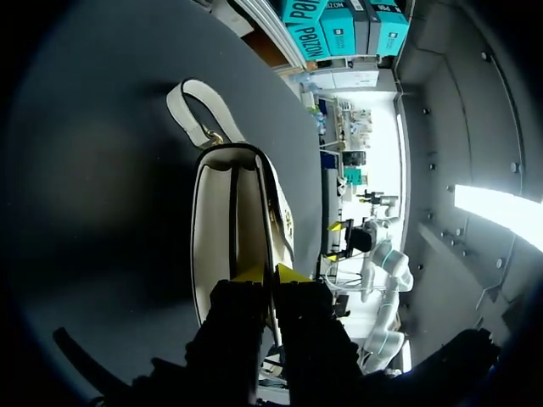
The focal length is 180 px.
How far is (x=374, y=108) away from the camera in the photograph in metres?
4.231

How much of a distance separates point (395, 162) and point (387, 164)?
299 mm

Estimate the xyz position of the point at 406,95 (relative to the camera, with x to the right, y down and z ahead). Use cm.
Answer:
(394.6, -310.0, 339.6)

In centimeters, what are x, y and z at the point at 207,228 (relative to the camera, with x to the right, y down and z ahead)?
(-4.6, 1.9, 12.3)

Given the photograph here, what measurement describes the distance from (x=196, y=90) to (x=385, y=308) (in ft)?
3.257

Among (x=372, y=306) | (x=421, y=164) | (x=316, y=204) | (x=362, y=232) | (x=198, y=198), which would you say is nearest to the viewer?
(x=198, y=198)

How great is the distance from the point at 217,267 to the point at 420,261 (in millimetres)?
6054

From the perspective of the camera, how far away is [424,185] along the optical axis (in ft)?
11.937

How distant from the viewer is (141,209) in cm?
11.5

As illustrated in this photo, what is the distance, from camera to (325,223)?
52.05 inches

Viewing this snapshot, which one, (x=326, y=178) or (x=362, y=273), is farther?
(x=362, y=273)

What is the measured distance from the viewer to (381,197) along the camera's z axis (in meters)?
1.402

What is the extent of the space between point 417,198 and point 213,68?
5496 mm

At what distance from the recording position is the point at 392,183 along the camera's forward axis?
4422 mm

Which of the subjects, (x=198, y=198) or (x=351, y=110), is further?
(x=351, y=110)

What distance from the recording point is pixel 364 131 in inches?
177.32

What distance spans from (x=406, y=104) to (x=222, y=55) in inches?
228.52

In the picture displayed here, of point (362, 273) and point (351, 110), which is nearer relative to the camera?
point (362, 273)

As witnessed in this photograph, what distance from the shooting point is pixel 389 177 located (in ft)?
14.535

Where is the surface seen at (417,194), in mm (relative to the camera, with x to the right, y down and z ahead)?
(4044, -199, 3775)

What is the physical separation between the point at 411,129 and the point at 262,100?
5.489m

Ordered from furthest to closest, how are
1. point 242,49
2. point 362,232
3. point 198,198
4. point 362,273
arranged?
point 362,273, point 362,232, point 242,49, point 198,198

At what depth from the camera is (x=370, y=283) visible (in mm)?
1586
